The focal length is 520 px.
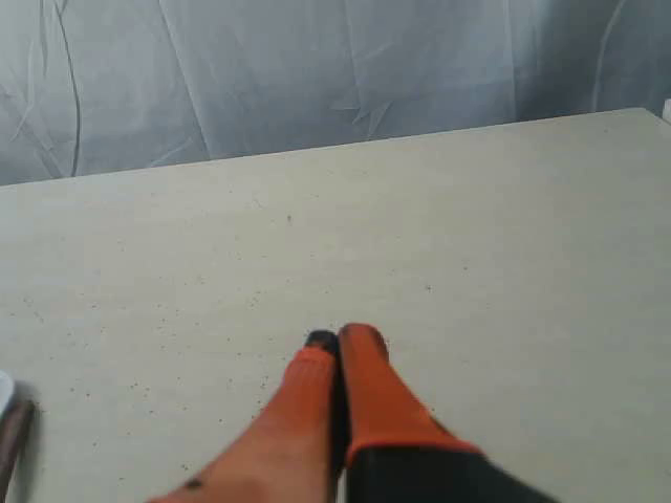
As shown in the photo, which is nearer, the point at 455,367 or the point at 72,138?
the point at 455,367

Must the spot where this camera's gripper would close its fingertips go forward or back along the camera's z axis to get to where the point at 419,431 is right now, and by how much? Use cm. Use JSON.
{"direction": "back", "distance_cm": 4.5}

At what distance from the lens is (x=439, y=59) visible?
71.6 centimetres

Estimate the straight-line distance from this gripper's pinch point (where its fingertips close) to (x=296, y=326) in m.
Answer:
0.283

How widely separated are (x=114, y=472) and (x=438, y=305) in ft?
0.800

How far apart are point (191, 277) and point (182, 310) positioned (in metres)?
0.046

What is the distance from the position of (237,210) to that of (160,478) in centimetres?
31.1

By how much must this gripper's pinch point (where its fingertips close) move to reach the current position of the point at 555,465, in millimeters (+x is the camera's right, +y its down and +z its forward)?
(117, 93, 160)

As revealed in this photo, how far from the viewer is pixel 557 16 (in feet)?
2.240

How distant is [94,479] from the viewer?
0.311 meters

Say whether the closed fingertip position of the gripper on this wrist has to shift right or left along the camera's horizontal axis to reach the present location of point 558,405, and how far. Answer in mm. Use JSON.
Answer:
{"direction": "right", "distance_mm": 132}

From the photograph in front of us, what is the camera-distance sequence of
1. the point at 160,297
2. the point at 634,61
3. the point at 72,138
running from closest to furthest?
the point at 160,297 < the point at 634,61 < the point at 72,138

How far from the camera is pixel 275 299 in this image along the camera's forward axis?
0.429 metres

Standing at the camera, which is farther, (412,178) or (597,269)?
(412,178)

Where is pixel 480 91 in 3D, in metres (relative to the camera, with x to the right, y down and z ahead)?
(0.208, -0.195, 0.736)

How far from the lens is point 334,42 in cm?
71.0

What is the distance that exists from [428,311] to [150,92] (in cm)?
56.1

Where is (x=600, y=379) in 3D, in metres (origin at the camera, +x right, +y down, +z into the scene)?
(0.164, 0.093, 0.322)

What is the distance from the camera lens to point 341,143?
78.6cm

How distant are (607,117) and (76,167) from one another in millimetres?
763

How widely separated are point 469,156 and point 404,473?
1.862 ft

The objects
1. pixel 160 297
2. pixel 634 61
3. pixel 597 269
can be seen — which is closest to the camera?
pixel 597 269

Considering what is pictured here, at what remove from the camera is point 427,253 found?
45.4cm

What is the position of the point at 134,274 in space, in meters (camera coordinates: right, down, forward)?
(-0.187, 0.042, 0.488)

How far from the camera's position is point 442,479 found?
6.2cm

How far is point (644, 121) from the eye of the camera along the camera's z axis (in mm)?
617
